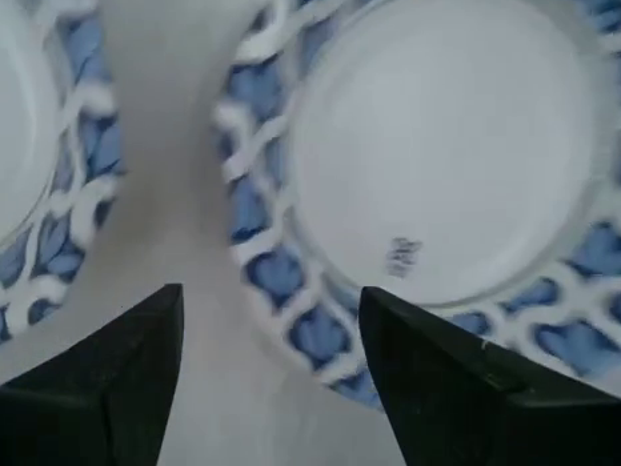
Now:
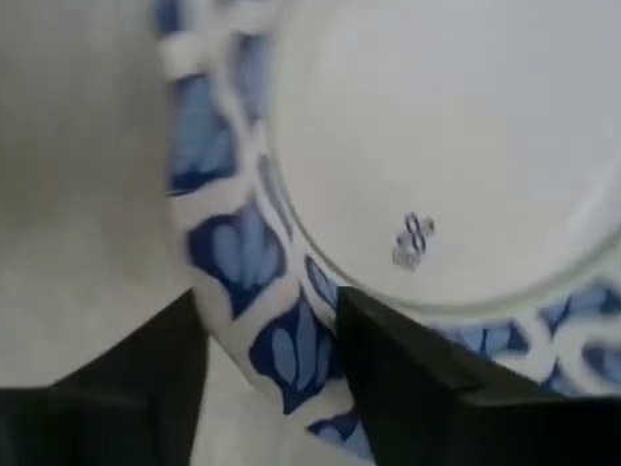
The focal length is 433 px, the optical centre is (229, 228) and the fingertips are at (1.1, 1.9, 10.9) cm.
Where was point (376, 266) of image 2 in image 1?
[374, 276]
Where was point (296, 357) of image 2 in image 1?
[317, 338]
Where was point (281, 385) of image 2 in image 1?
[310, 357]
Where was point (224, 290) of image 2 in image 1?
[267, 298]
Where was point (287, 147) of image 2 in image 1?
[307, 194]
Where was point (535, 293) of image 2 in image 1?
[494, 292]
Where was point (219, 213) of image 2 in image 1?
[261, 252]
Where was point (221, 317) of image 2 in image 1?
[265, 315]
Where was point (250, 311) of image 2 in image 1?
[283, 310]
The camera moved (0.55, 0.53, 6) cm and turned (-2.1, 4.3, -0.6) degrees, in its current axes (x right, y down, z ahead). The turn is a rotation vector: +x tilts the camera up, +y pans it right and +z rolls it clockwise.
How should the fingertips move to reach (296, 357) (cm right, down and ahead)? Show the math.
In image 1: (317, 338)
Lens distortion: small
Corrected for the turn = (317, 338) rotated by (2.1, -4.3, 0.6) degrees = (282, 321)
Shift in y = 321 − 357 = -36 px
Pixels from centre = 321 − 228 = 93 px
Depth = (focal length × move down − pixels from centre × move ahead) / shift = (433 × 0.53 − 93 × 6) / (-36) = (229.49 − 558) / (-36) = -328.51 / (-36) = 9.1 cm
Right of the camera = (x − centre x) × depth / focal length = (296 − 229) × 9.1 / 433 = 1.4 cm
Down from the camera = (y − centre y) × depth / focal length = (357 − 228) × 9.1 / 433 = 2.7 cm
From the fingertips = (right, down, depth) − fingertips = (1.4, 2.7, 9.1) − (1.1, 1.9, 10.9) = (0.3, 0.8, -1.8) cm
Between the fingers? yes
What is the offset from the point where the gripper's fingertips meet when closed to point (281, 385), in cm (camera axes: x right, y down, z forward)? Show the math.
In image 1: (310, 357)
Lens distortion: small
Corrected for the turn = (310, 357) rotated by (2.1, -4.3, 0.6) degrees = (275, 339)
Shift in y = 339 − 385 = -46 px
Pixels from centre = 339 − 228 = 111 px
Depth = (focal length × move down − pixels from centre × move ahead) / shift = (433 × 0.53 − 111 × 6) / (-46) = (229.49 − 666) / (-46) = -436.51 / (-46) = 9.5 cm
Right of the camera = (x − centre x) × depth / focal length = (281 − 229) × 9.5 / 433 = 1.1 cm
Down from the camera = (y − centre y) × depth / focal length = (385 − 228) × 9.5 / 433 = 3.4 cm
From the fingertips = (right, down, depth) − fingertips = (1.1, 3.4, 9.5) − (1.1, 1.9, 10.9) = (0.0, 1.5, -1.4) cm
Between the fingers? maybe
